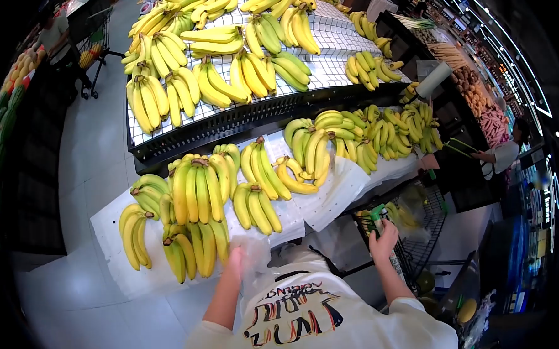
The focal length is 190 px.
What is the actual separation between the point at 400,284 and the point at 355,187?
44.1 centimetres

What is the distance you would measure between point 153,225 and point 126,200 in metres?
0.202

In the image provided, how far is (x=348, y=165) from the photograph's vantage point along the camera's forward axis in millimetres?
814

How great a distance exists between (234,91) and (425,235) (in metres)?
1.270

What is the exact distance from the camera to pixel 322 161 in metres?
0.818

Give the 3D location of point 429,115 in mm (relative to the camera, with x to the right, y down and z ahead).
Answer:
(1035, -418, 991)

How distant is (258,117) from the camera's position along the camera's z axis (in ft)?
2.436

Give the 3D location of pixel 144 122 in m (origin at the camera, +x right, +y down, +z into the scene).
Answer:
(-0.425, -0.166, 0.484)

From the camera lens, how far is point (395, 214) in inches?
44.52

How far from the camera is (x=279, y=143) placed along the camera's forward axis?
89.1cm

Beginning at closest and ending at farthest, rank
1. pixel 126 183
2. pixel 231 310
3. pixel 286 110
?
pixel 231 310
pixel 286 110
pixel 126 183

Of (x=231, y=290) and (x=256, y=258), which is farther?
(x=256, y=258)

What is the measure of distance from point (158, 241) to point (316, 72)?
3.290ft

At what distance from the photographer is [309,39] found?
645mm

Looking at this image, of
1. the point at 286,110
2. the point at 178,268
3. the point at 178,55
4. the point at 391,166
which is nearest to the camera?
the point at 178,55

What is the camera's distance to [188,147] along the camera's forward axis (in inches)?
26.44

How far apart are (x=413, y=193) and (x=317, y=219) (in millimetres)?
827

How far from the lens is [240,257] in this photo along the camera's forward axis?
0.544m

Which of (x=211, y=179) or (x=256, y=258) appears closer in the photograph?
(x=256, y=258)

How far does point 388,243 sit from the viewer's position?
52.2cm

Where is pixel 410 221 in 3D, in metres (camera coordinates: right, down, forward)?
(0.882, 0.314, 1.063)

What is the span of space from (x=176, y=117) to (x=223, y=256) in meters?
0.508

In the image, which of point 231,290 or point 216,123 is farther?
point 216,123
